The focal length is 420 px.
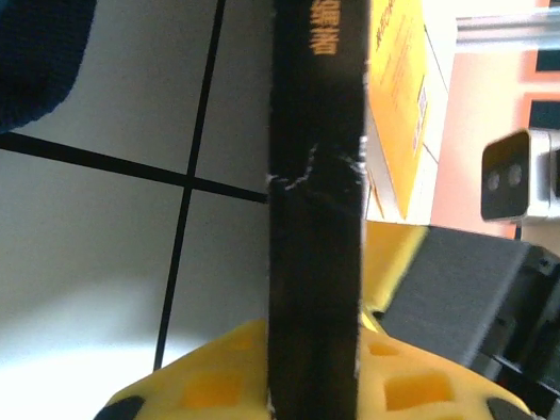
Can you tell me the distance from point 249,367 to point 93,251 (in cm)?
6.0

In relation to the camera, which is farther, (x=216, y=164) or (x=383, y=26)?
(x=383, y=26)

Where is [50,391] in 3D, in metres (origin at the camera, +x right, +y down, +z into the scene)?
(-0.056, 0.044, 0.105)

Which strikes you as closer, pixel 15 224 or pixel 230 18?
pixel 15 224

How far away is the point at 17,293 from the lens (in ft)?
0.311

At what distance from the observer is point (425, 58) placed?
354mm

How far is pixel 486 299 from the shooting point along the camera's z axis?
0.135m

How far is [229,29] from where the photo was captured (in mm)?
145

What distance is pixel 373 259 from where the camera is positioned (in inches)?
5.73

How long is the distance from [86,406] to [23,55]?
0.293 feet

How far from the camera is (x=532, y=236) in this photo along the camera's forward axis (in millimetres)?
188

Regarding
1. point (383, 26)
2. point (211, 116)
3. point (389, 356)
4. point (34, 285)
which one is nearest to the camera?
point (389, 356)

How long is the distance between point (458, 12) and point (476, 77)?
0.104m

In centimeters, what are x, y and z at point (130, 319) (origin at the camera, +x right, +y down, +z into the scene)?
(-4.4, 3.2, 12.5)

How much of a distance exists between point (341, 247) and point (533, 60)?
699 mm

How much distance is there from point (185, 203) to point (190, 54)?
0.154ft

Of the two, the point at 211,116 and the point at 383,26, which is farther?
the point at 383,26

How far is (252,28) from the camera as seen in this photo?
157 millimetres

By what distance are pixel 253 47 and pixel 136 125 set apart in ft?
0.213

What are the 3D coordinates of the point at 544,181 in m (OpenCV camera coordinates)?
(0.118, -0.012, 0.182)

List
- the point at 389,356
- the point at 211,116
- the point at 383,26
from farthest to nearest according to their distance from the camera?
the point at 383,26 > the point at 211,116 > the point at 389,356

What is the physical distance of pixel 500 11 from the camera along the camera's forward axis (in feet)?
1.890

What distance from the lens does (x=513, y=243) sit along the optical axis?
138 millimetres
